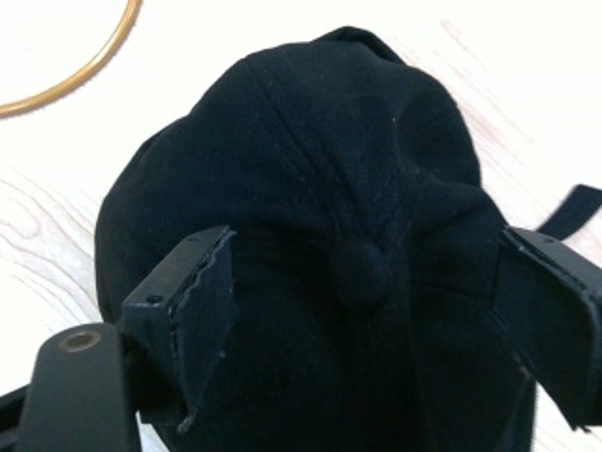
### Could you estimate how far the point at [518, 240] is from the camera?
About 86 mm.

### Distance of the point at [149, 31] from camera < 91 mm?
No.

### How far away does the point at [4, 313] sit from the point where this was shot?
About 191 mm.

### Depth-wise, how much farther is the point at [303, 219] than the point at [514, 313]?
About 24 mm.

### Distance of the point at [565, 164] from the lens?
About 210 mm.

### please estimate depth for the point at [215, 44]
About 212 mm.

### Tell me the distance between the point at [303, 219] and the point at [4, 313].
About 162 mm.

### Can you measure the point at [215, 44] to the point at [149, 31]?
About 33 mm.

